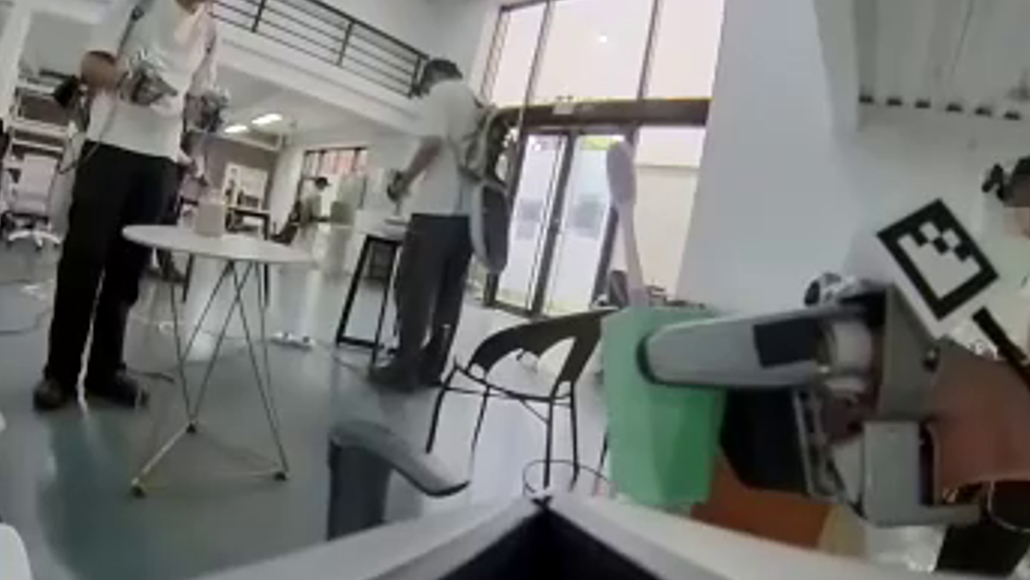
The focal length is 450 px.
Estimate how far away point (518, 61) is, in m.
5.482
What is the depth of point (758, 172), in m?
3.465
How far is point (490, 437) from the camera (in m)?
1.844
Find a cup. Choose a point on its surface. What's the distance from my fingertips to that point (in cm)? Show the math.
Where the fingertips would meet: pixel (558, 492), depth ≈ 11.0 cm
Cup: pixel (659, 407), depth ≈ 20.4 cm
Forward = object depth - fingertip depth = 20.4 - 11.0 = 9.4 cm
Right of the fingertips ≈ 5.4 cm
Down from the fingertips ≈ 0.4 cm
Straight-line distance = sqrt(forward^2 + right^2 + down^2) = sqrt(9.4^2 + 5.4^2 + 0.4^2) = 10.8 cm
